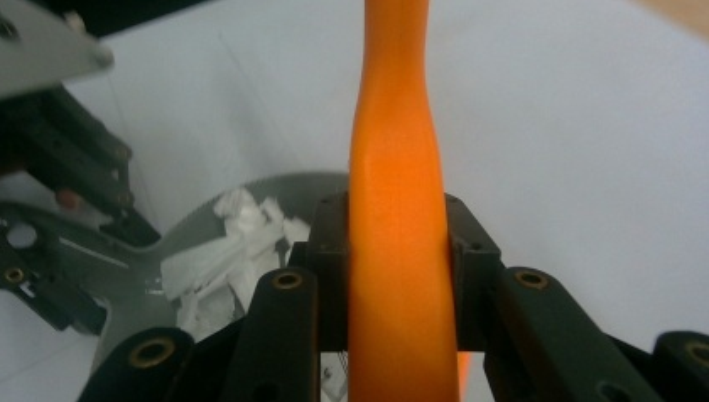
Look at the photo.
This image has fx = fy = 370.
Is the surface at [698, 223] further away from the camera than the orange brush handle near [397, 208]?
yep
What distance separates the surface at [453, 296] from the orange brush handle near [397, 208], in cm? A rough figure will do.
2 cm
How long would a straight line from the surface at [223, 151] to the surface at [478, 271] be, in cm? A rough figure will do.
20 cm
